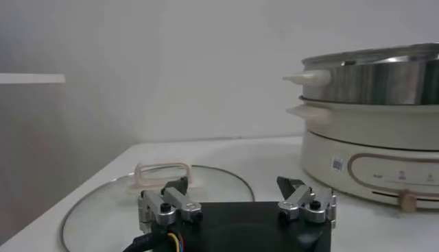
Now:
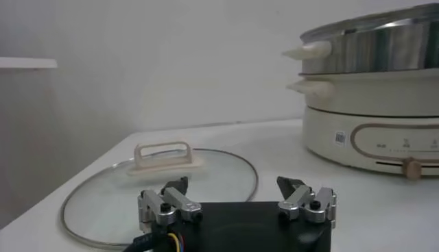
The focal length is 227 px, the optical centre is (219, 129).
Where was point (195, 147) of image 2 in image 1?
[195, 164]
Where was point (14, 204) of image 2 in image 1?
[13, 209]
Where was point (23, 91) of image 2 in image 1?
[30, 99]
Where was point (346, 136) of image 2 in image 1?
[343, 164]
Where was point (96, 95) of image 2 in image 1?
[100, 106]
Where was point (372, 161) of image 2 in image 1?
[369, 191]
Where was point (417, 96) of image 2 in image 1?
[413, 130]
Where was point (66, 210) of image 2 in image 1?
[65, 226]
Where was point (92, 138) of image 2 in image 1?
[94, 148]
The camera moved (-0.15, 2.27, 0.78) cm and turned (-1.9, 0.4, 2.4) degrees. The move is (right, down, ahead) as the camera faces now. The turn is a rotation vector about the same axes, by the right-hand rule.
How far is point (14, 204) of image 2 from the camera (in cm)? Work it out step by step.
Match in image 1: (13, 209)
Lens distortion: small
Without the rotation = (13, 209) rotated by (1.9, -0.4, -2.4) degrees = (16, 210)
Parallax in y = 210 - 204 = 6 px, too small to triangulate
Depth ≈ 74.1 cm
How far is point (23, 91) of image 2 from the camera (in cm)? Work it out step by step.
Match in image 1: (30, 99)
Lens distortion: small
Without the rotation = (30, 99) rotated by (1.9, -0.4, -2.4) degrees = (25, 99)
Parallax in y = 99 - 91 = 8 px, too small to triangulate
Depth ≈ 65.2 cm
